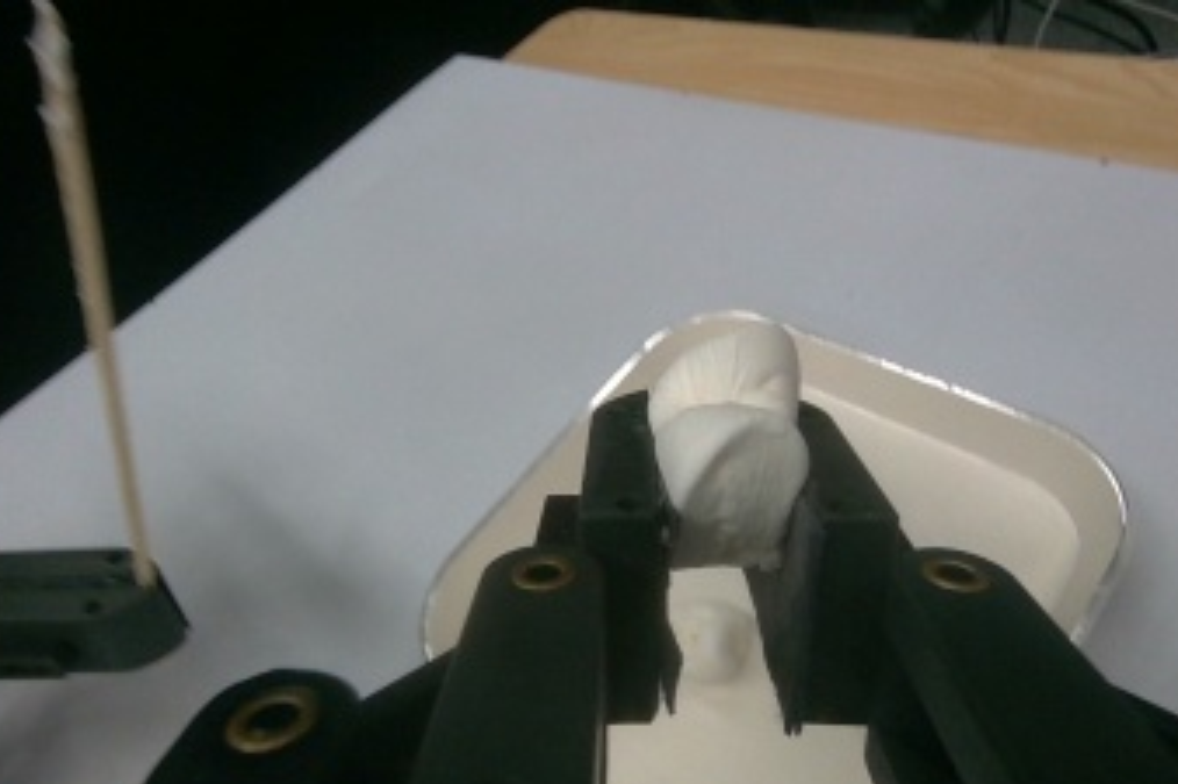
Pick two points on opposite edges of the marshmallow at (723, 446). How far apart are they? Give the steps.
True size ≈ 1.7 cm
Edge pixels: (656, 452), (801, 440)
Size in pixels = √((801 - 656)² + (452 - 440)²) = 145 px
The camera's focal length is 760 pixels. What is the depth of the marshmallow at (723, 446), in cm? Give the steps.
Depth = focal length × true size / size in pixels = 760 × 1.7 / 145 = 8.9 cm
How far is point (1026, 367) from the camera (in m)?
0.231
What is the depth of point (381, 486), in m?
0.285
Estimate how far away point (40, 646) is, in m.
0.153
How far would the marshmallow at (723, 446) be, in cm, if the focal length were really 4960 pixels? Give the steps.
Depth = focal length × true size / size in pixels = 4960 × 1.7 / 145 = 58.2 cm
